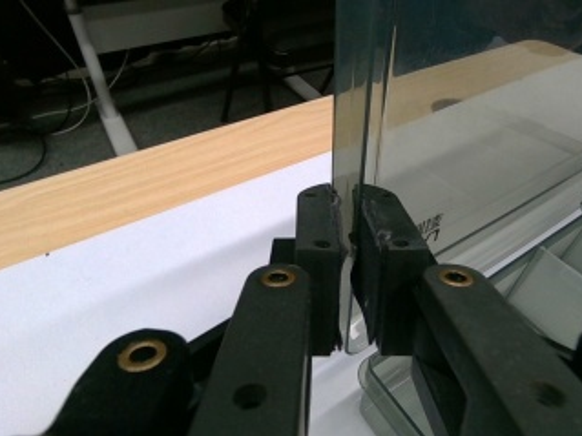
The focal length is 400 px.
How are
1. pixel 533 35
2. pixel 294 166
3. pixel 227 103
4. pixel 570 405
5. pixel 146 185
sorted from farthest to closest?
1. pixel 227 103
2. pixel 146 185
3. pixel 294 166
4. pixel 533 35
5. pixel 570 405

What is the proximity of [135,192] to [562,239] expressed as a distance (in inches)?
10.34

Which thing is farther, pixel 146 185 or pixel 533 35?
pixel 146 185

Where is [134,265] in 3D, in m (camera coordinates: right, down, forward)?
(-0.081, 0.025, 0.212)

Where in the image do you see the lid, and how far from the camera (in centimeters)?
[495, 117], 14.3 centimeters

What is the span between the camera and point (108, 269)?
0.689 ft

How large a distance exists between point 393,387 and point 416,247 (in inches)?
2.44

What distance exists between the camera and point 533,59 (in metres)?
0.14

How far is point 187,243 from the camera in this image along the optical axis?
8.74 inches

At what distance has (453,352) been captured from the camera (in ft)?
0.20

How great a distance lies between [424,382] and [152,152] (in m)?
0.29

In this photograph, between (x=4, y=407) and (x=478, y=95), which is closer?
(x=478, y=95)

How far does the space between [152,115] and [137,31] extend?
299 millimetres

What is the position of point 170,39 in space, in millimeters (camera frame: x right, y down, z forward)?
(-417, -622, 1403)

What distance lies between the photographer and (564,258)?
202 mm

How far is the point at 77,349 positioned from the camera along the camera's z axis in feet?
0.59

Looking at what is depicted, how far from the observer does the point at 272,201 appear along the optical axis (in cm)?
24.6

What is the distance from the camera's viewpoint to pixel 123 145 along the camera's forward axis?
1353 millimetres
